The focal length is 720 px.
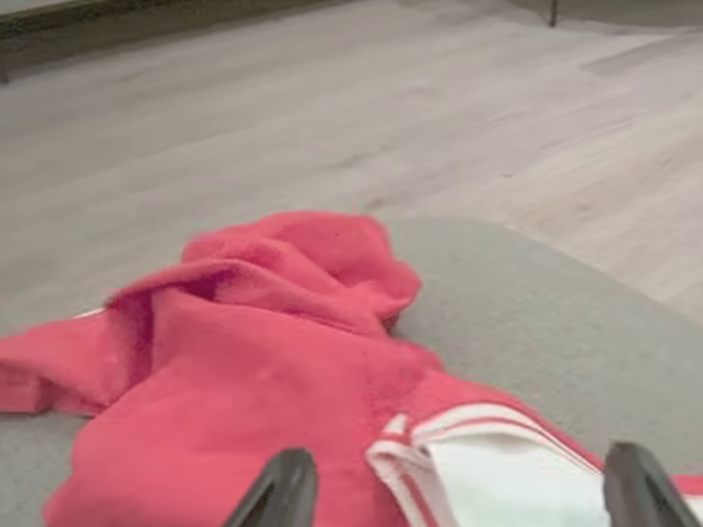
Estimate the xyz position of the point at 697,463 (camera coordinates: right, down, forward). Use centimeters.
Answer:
(13.4, 7.7, 25.8)

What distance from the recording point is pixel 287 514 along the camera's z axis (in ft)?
0.303

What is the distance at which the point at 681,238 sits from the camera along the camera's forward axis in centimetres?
102.7

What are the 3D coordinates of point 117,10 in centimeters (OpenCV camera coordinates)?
(-63.0, -68.5, 213.9)

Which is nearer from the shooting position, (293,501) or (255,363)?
(293,501)

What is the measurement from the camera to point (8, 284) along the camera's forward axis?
1.116 m

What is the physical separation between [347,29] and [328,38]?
74mm

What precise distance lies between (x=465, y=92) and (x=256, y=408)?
4.447 ft

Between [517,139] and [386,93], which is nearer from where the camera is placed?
[517,139]

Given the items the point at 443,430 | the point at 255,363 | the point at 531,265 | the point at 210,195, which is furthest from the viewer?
the point at 210,195

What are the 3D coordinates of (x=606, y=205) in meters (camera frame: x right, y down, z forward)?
(0.405, -0.092, 1.117)

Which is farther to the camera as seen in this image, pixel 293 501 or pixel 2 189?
pixel 2 189

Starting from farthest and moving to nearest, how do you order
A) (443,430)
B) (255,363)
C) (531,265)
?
1. (531,265)
2. (255,363)
3. (443,430)

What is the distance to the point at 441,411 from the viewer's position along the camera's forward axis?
22.1 cm

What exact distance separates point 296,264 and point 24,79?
1692 millimetres

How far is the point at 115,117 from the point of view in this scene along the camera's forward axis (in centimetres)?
156.7

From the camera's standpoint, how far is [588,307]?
0.352m

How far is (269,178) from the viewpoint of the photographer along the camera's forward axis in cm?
129.8

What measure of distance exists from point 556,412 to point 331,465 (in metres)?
0.107

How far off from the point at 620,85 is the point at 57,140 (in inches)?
44.56

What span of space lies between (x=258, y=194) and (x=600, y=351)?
0.988 metres

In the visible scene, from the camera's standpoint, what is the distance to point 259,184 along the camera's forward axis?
1283 mm

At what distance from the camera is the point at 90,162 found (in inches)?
55.43
